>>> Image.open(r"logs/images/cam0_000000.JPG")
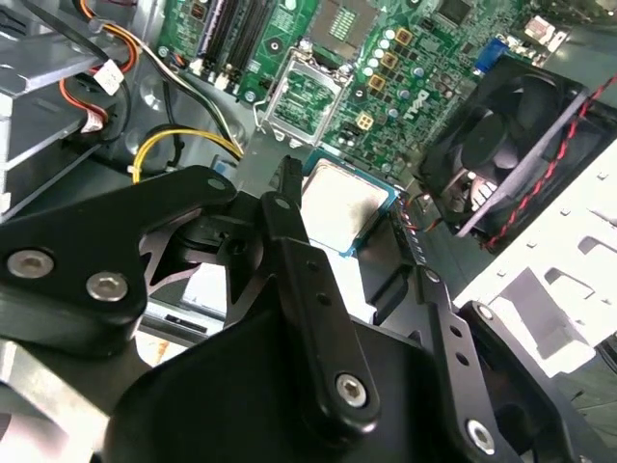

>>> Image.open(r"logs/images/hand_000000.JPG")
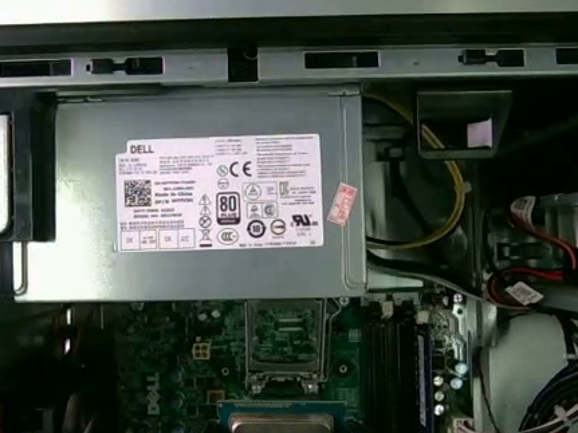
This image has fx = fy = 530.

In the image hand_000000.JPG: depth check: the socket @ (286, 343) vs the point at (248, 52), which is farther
Probably the socket @ (286, 343).
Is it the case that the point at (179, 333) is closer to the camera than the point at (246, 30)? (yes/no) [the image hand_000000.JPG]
no
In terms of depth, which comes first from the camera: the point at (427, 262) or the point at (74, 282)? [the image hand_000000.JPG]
It's the point at (74, 282).
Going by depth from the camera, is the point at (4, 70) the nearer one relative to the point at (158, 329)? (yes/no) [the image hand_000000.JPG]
yes
